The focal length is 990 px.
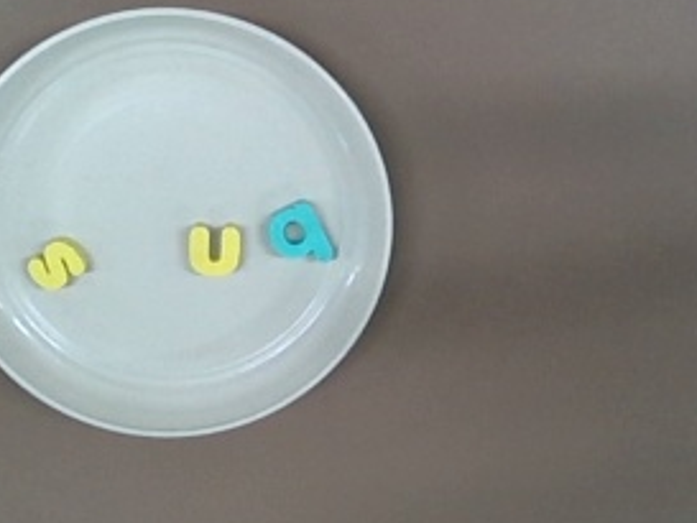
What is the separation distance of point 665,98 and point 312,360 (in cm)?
21.3

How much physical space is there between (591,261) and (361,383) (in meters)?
0.131

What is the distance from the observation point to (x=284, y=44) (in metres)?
0.424

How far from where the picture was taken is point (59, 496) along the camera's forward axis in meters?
0.499

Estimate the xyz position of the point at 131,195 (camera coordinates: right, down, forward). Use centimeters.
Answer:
(-10.0, -3.1, 45.7)

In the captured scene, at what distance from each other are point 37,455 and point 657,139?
1.125ft

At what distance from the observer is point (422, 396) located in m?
0.507

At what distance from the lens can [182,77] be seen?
444mm

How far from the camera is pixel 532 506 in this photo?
53.3cm

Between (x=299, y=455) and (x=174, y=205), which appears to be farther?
(x=299, y=455)

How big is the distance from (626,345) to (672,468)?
78mm

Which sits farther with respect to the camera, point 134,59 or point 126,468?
point 126,468

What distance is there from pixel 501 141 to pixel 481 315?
0.088 metres

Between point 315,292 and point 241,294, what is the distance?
0.035 metres

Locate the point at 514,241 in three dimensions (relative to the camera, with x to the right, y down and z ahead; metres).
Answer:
(0.082, -0.010, 0.489)

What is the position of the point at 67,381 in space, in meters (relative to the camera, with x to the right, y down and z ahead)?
(-0.132, 0.056, 0.469)

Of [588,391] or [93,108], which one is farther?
[588,391]

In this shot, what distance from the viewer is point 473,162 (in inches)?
18.71

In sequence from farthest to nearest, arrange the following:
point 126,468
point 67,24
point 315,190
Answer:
point 126,468 → point 315,190 → point 67,24

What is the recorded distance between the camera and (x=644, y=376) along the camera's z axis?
1.702ft

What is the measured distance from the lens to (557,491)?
1.745ft

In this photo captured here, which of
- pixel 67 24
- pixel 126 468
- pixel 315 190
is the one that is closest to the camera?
pixel 67 24

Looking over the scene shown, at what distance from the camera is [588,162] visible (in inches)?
18.98
